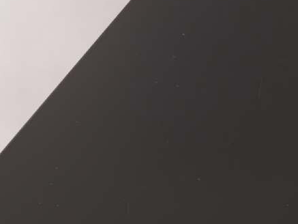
Measure the spot at x=265, y=88 to the box at x=218, y=142, straight line. In centimeters, please. Round it.
They're about 3 centimetres apart.
Measure the spot at x=268, y=55 to the spot at x=176, y=9, straight line. In centimeters, please. Round it.
They're about 4 centimetres apart.
Measure the spot at x=29, y=16 to the spot at x=110, y=86, straight line. In centimeters, please. Round it.
They're about 10 centimetres apart.
